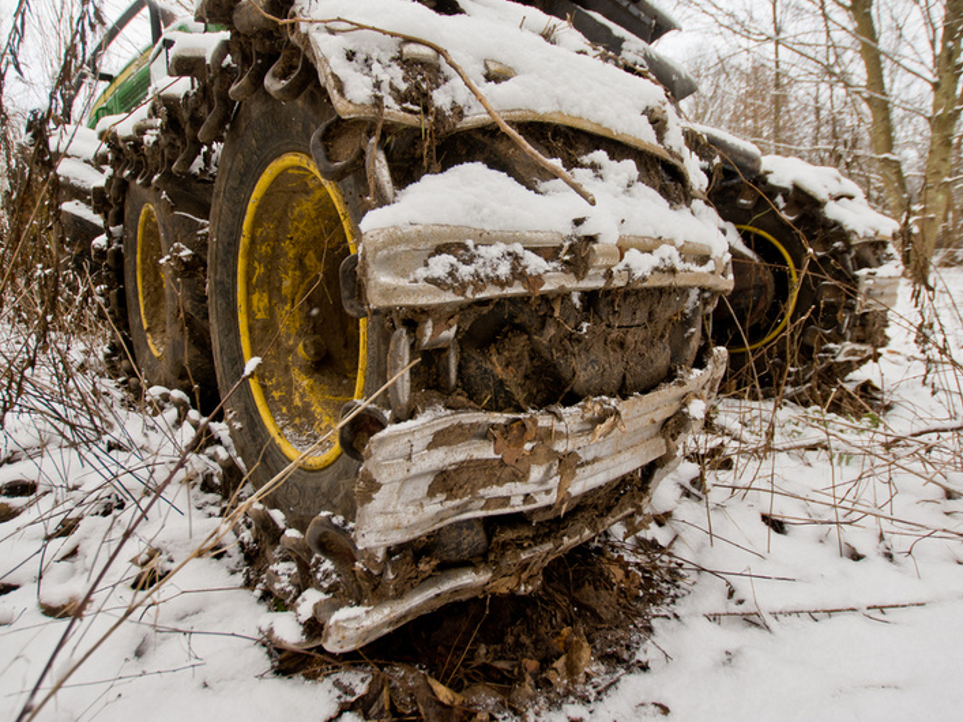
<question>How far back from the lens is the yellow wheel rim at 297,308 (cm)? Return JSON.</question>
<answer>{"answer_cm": 155.6}</answer>
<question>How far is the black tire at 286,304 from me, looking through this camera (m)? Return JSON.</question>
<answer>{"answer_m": 1.549}</answer>
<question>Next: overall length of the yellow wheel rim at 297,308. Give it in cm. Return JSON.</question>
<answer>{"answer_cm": 71.6}</answer>
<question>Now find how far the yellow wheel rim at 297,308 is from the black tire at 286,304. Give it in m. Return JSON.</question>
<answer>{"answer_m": 0.026}</answer>
